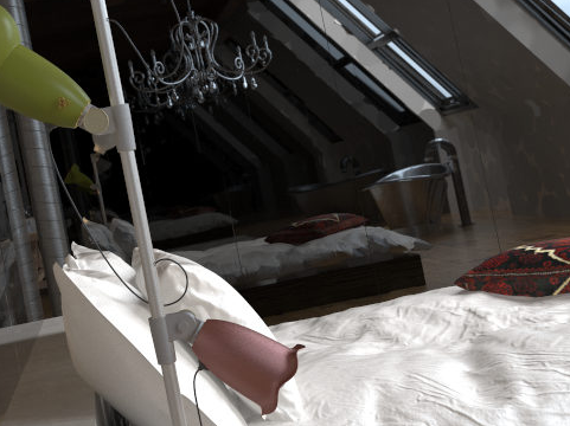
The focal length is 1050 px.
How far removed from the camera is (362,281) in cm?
543

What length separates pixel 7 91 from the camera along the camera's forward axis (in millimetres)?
1604

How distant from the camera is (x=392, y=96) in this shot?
5.45m

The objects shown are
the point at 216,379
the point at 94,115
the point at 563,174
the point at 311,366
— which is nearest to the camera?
the point at 94,115

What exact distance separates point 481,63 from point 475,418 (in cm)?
358

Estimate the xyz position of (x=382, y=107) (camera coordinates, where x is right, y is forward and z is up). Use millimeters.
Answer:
(492, 5439, 544)

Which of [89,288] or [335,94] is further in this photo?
[335,94]

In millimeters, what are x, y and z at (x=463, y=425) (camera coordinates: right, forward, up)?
(353, 2205, -423)

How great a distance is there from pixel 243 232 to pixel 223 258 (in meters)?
0.17

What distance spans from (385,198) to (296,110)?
63 centimetres

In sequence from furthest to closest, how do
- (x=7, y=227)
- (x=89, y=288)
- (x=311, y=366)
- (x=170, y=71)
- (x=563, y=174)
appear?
(x=563, y=174), (x=170, y=71), (x=7, y=227), (x=311, y=366), (x=89, y=288)

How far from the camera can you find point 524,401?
7.41 ft

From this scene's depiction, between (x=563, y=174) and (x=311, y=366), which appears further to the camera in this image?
(x=563, y=174)

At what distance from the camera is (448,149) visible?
18.1 ft

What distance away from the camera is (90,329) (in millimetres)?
2083

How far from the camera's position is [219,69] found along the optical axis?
5.29 meters

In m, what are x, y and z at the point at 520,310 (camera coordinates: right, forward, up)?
(0.68, 3.20, -0.28)

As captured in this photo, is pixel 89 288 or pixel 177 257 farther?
pixel 177 257

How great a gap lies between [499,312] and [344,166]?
2320 millimetres

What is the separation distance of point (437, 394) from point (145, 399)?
24.6 inches

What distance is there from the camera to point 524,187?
558 centimetres

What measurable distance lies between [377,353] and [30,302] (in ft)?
4.53

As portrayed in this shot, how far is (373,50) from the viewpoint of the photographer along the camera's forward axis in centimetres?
543
